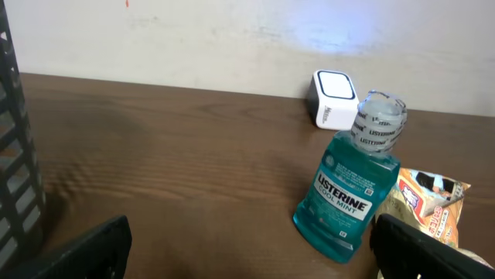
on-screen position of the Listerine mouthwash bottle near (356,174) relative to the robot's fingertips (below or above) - Above.
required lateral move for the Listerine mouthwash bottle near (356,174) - Right.
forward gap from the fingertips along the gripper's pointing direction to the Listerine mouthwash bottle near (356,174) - 113mm.
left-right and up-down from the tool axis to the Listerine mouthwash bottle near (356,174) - Right by 94mm, down by 51mm.
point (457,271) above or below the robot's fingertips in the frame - Below.
